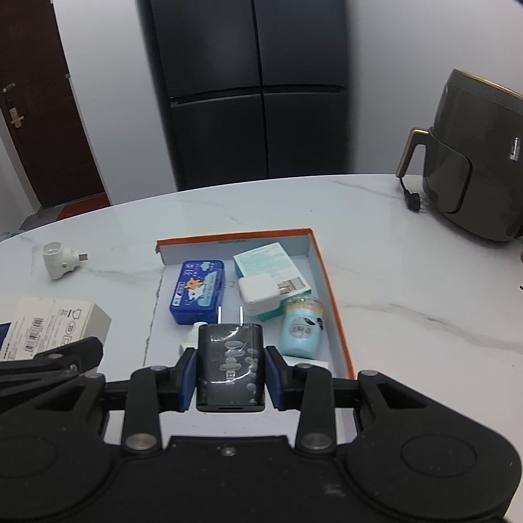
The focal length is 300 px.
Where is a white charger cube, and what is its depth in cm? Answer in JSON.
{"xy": [257, 294], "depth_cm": 32.7}
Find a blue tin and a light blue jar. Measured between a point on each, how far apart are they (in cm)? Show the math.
Blue tin: at (196, 296), depth: about 36.9 cm
Light blue jar: at (301, 326), depth: about 30.6 cm
Gap across the image: about 12.0 cm
Depth gap = 36.9 - 30.6 = 6.3 cm
Distance = sqrt(gap across the image^2 + depth gap^2) = sqrt(12.0^2 + 6.3^2) = 13.6 cm
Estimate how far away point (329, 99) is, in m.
1.125
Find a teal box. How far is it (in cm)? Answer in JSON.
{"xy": [266, 258], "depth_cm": 40.3}
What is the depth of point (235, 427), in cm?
28.2
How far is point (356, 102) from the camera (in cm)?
112.7
